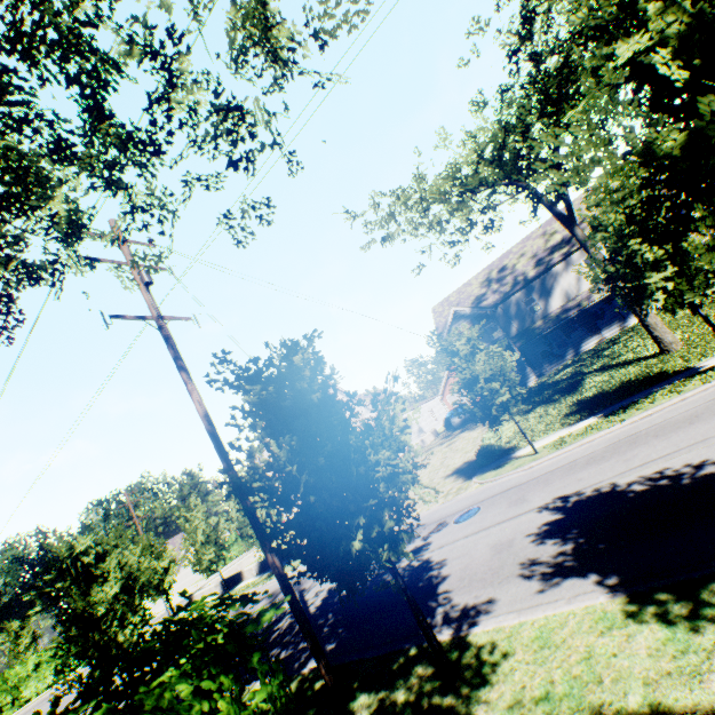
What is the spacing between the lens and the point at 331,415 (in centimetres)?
590

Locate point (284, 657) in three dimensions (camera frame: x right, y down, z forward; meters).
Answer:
(-2.10, 8.58, 10.45)

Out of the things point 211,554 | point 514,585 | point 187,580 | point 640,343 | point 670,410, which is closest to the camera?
point 514,585

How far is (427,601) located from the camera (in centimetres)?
878

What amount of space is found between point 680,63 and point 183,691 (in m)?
7.12

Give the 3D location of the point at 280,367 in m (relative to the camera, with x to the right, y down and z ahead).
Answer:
(-1.24, 0.17, 5.93)

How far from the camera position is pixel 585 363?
78.9ft

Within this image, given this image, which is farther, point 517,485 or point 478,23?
point 478,23

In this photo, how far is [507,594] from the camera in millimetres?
7207

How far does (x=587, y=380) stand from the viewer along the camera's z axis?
20.7 meters

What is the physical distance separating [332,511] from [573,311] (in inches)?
1103

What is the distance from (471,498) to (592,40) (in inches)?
554

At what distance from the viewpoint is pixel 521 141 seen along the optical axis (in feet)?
70.0

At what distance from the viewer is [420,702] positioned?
561 cm

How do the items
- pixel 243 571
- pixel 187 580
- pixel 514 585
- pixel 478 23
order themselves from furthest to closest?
pixel 187 580 → pixel 243 571 → pixel 478 23 → pixel 514 585

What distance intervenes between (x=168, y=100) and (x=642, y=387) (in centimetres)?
1840

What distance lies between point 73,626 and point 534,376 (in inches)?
1185

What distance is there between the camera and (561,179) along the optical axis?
4070 millimetres

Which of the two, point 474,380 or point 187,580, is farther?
point 187,580

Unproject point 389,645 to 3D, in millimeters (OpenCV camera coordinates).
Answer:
(690, 6222, 7884)

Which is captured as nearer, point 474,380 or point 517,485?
point 517,485

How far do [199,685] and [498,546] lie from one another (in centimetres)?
841

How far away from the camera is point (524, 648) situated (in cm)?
547
